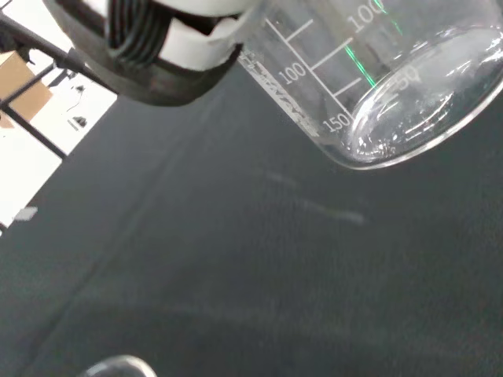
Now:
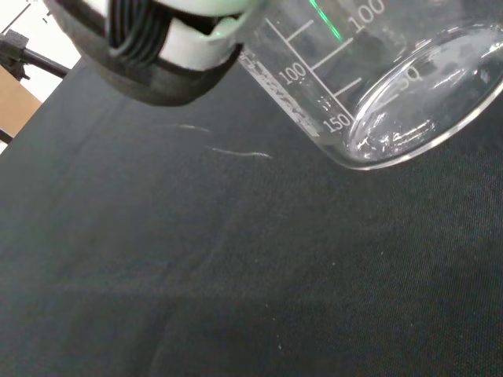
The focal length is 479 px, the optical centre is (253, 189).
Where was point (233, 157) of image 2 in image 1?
[332, 214]
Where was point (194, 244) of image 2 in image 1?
[307, 289]
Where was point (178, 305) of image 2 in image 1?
[302, 341]
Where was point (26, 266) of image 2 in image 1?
[127, 283]
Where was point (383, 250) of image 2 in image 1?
[489, 320]
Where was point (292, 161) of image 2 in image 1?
[394, 229]
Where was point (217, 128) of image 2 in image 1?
[310, 183]
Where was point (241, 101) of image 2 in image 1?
[332, 161]
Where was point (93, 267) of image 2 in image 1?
[204, 294]
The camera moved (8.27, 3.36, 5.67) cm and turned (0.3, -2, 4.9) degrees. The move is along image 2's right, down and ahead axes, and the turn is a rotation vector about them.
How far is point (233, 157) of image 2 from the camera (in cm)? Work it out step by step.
Same point in image 1: (332, 214)
Lens distortion: small
Without the rotation = (332, 214) rotated by (-0.3, 2, -4.9) degrees = (351, 209)
Parallax in x = 351 - 233 = 118 px
Pixels from centre = 351 - 253 = 98 px
Depth = (focal length × move right - pixels from centre × move ahead) / parallax = (479 × 8.27 - 98 × 5.67) / 118 = (3961.33 - 555.66) / 118 = 3405.67 / 118 = 28.9 cm
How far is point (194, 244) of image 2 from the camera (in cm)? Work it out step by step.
Same point in image 1: (307, 289)
Lens distortion: small
Without the rotation = (307, 289) rotated by (-0.3, 2, -4.9) degrees = (333, 286)
Parallax in x = 333 - 194 = 139 px
Pixels from centre = 333 - 253 = 80 px
Depth = (focal length × move right - pixels from centre × move ahead) / parallax = (479 × 8.27 - 80 × 5.67) / 139 = (3961.33 - 453.6) / 139 = 3507.73 / 139 = 25.2 cm
